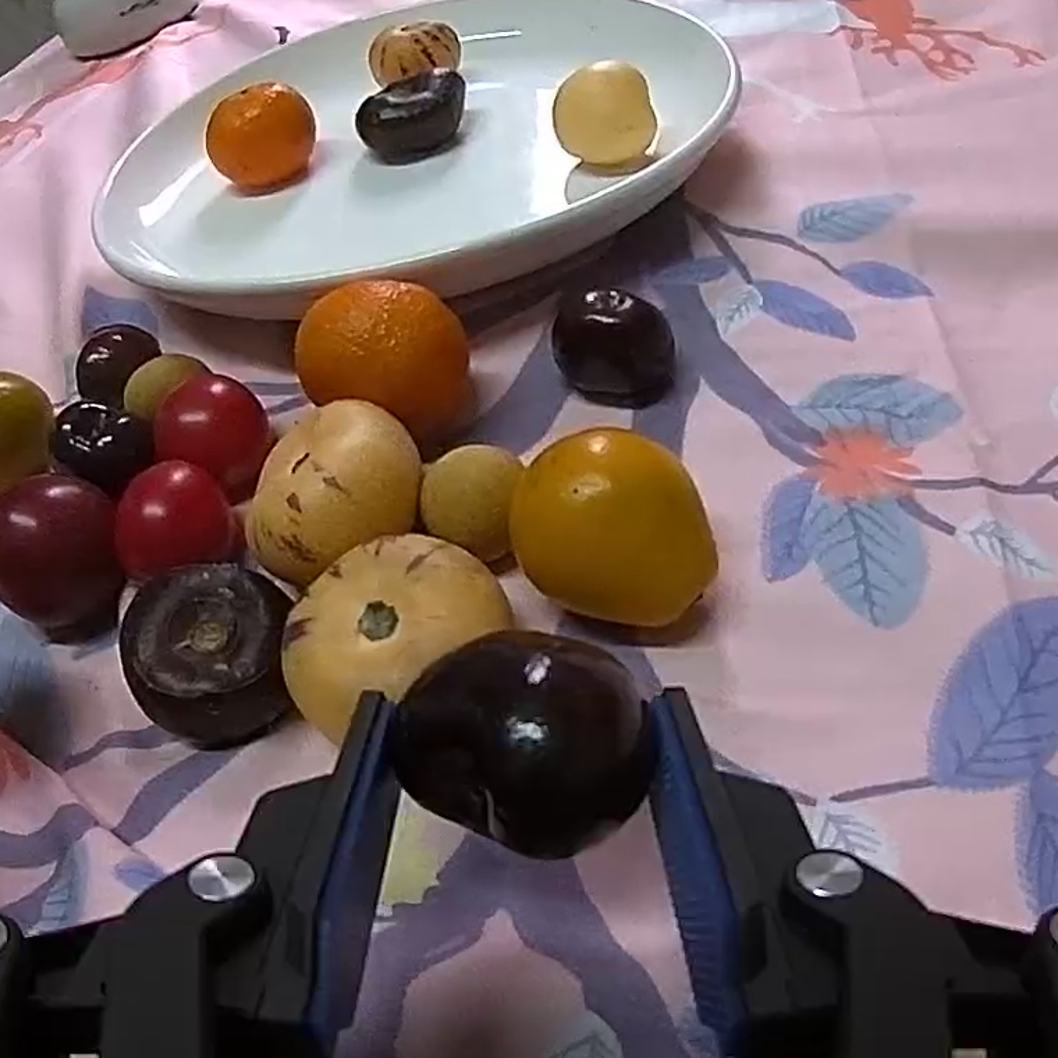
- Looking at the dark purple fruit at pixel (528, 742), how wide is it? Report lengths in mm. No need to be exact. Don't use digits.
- thirty-three millimetres
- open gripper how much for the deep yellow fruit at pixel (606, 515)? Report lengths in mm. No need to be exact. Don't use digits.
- forty-one millimetres
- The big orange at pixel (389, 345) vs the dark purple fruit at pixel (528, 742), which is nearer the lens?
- the dark purple fruit
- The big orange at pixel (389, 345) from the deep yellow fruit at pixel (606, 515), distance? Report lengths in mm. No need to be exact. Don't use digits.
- seventy-five millimetres
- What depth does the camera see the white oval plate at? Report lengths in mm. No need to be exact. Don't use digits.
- three hundred twenty-seven millimetres
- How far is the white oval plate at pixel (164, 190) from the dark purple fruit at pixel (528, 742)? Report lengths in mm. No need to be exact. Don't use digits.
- three hundred twenty-one millimetres
